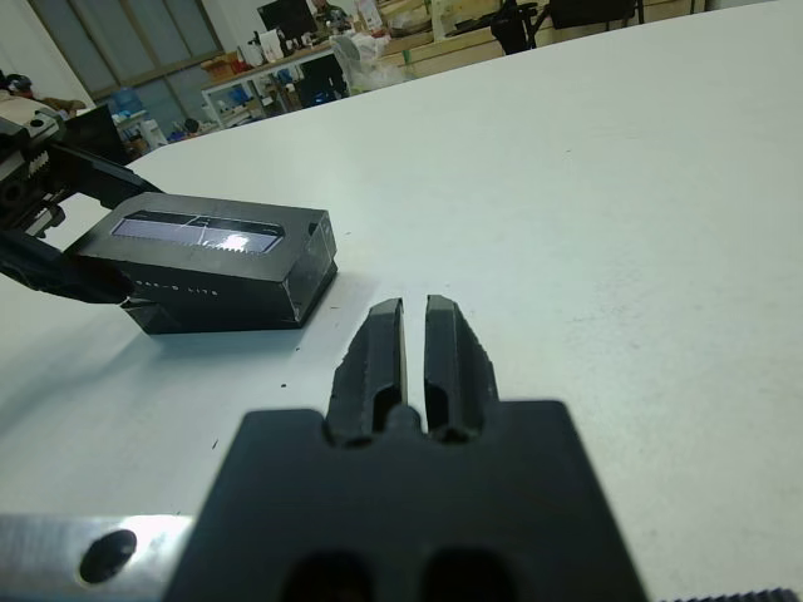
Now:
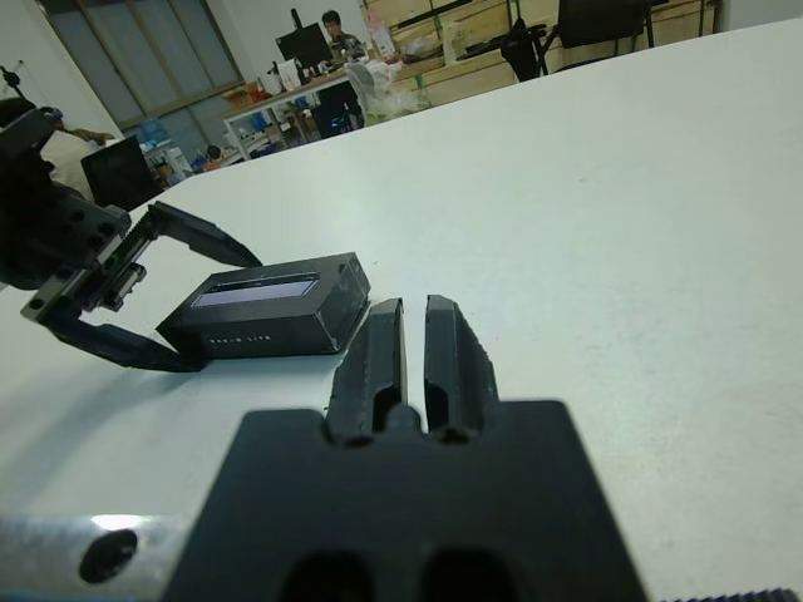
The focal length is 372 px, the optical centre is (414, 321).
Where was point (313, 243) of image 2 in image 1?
hidden
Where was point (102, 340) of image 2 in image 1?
moved
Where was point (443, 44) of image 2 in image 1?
[432, 19]
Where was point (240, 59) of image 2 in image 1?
[220, 28]
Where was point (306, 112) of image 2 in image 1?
[289, 86]
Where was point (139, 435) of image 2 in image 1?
[83, 414]
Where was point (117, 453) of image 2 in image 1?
[58, 432]
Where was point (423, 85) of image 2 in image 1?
[410, 62]
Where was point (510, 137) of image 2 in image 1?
[496, 108]
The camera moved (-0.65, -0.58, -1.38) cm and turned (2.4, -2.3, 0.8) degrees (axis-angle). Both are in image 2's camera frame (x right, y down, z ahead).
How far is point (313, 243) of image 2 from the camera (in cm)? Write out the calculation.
In image 1: hidden, so can't triangulate
Estimated depth ≈ 32.6 cm
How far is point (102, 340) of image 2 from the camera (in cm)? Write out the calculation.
In image 1: it moved, so can't triangulate
Estimated depth ≈ 20.1 cm
